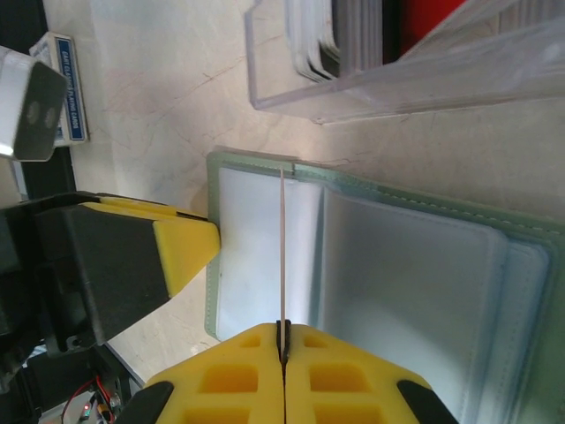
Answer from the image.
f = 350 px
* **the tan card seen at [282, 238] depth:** 6 inches
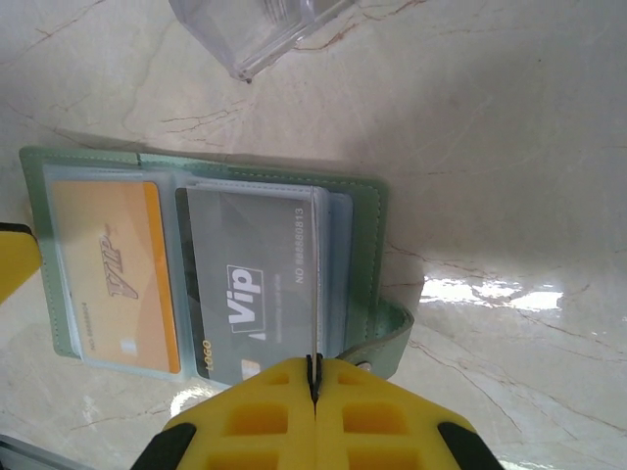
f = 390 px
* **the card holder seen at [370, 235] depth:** 5 inches
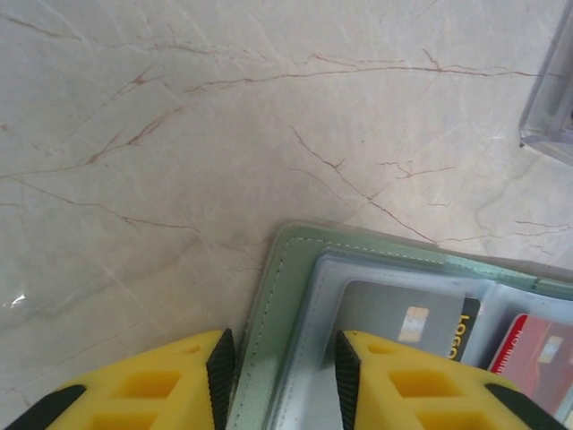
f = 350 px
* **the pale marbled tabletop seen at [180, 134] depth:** 3 inches
